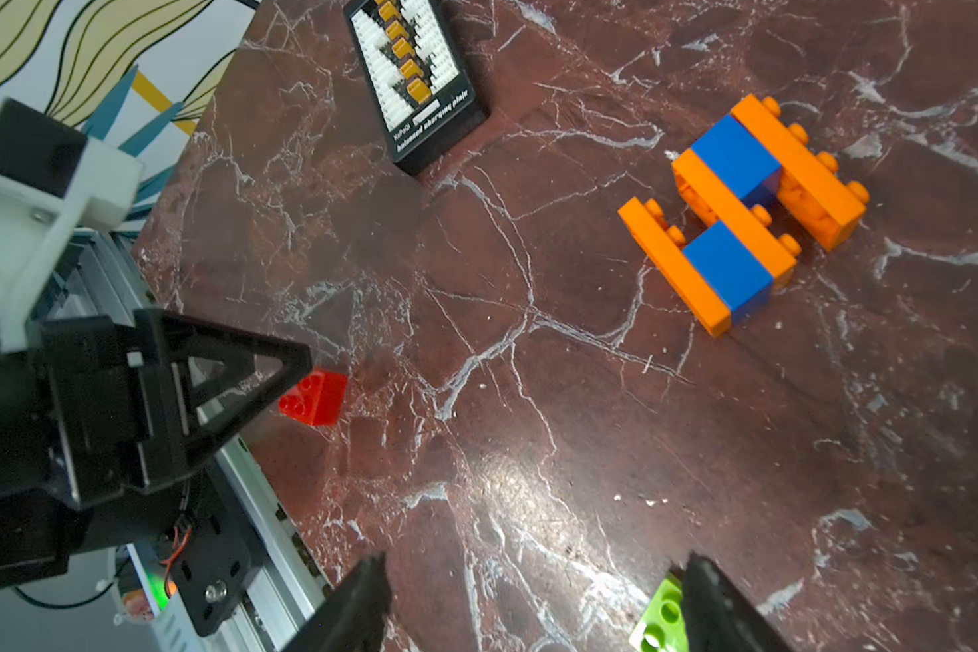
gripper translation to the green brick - right 5.2 cm, down 10.5 cm and forward 5.0 cm
